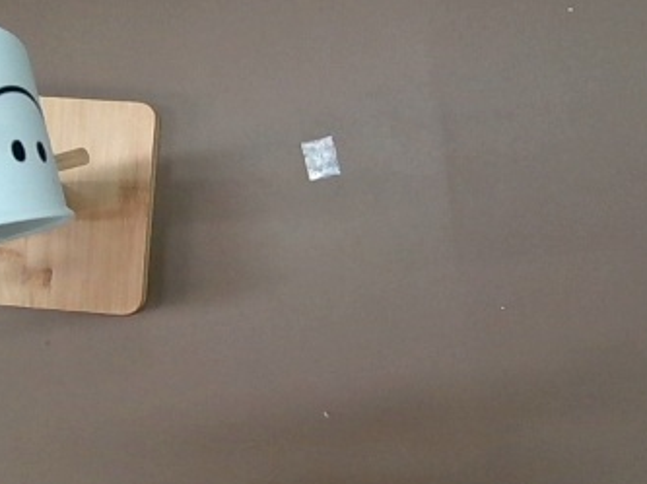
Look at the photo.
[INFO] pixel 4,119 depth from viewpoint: 31.1 cm
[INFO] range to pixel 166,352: 57.4 cm
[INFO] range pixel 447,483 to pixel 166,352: 23.3 cm
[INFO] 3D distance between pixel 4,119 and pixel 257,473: 35.0 cm
